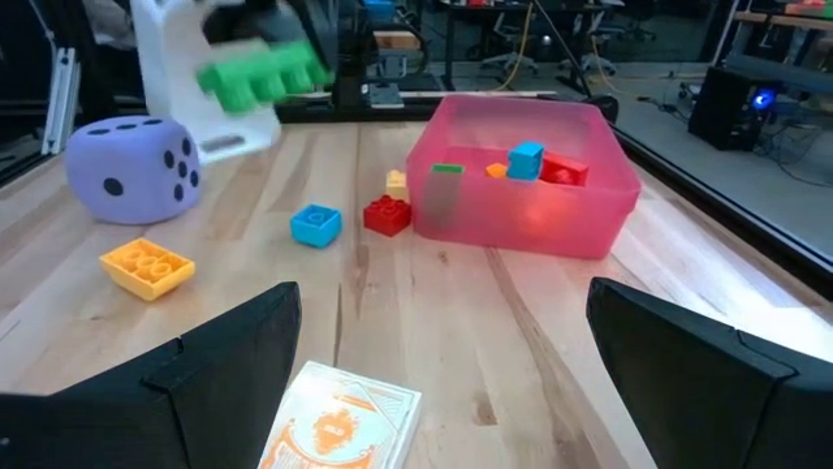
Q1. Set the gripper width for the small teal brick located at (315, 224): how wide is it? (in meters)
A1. 0.043

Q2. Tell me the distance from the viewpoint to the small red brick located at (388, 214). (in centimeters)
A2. 37.3

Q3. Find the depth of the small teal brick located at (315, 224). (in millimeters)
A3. 352

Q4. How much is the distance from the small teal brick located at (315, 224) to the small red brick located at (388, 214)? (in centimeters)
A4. 6.3

